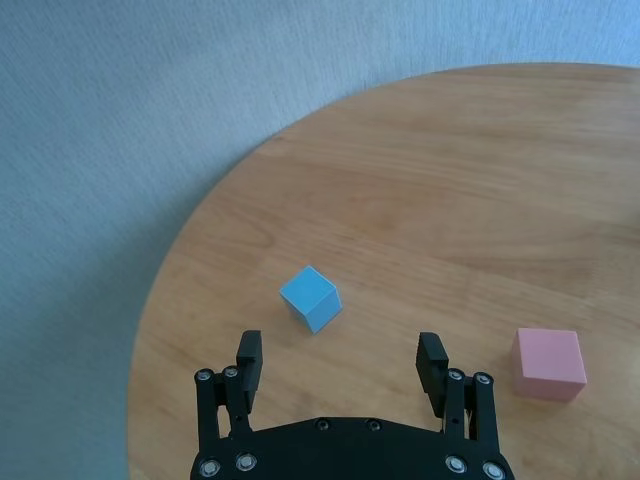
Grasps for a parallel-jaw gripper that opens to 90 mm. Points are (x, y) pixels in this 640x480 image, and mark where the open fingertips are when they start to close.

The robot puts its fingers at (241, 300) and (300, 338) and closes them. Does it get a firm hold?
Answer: No

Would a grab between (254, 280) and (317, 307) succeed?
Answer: No

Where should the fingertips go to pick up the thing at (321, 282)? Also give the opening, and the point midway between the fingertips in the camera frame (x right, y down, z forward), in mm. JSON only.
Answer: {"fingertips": [[287, 330], [338, 283]], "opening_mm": 53, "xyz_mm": [-1, 47, 297]}

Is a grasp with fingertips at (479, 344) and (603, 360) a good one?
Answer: Yes

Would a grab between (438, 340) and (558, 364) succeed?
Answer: No

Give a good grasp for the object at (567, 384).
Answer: [[492, 364], [592, 376]]

